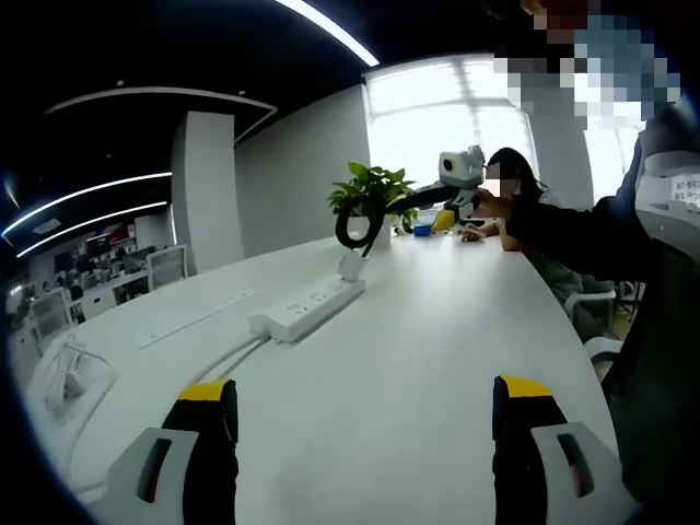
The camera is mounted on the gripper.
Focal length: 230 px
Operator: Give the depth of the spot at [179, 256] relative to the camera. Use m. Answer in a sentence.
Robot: The estimated depth of the spot at [179, 256] from the camera is 1.63 meters.
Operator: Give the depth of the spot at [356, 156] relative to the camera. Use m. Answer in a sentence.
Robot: The estimated depth of the spot at [356, 156] from the camera is 2.40 meters.
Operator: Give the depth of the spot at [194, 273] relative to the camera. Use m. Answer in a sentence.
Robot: The estimated depth of the spot at [194, 273] from the camera is 2.50 meters.
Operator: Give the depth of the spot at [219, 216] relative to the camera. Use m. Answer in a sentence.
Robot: The estimated depth of the spot at [219, 216] from the camera is 2.75 meters.
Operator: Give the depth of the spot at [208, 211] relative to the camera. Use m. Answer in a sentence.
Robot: The estimated depth of the spot at [208, 211] from the camera is 2.58 meters.
